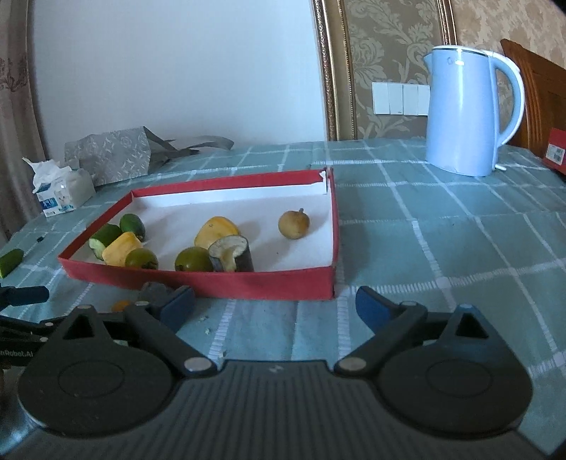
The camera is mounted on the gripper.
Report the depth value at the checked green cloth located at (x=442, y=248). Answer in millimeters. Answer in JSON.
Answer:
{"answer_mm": 229}
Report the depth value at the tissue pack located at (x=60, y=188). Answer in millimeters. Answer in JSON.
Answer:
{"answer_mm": 439}
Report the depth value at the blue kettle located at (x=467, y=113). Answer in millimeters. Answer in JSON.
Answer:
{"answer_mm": 337}
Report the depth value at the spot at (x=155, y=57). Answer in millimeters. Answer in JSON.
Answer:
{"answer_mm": 688}
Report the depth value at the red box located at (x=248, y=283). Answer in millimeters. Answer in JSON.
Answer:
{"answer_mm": 196}
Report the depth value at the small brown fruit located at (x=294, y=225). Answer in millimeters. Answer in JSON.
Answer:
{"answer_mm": 260}
